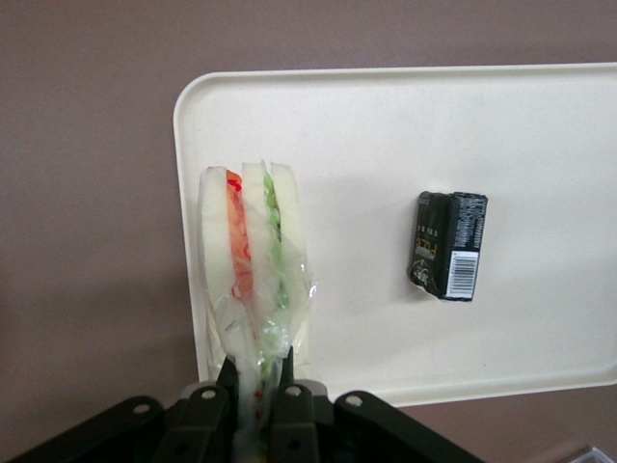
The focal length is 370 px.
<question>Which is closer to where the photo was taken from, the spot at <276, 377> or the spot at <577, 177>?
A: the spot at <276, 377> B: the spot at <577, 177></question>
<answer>A</answer>
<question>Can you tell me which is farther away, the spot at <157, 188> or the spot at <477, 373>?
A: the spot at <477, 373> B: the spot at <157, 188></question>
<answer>A</answer>
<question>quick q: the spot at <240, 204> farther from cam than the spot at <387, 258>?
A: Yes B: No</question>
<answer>B</answer>
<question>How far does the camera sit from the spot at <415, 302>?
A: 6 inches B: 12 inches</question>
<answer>B</answer>
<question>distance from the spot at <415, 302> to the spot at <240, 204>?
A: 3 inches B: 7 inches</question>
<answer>B</answer>
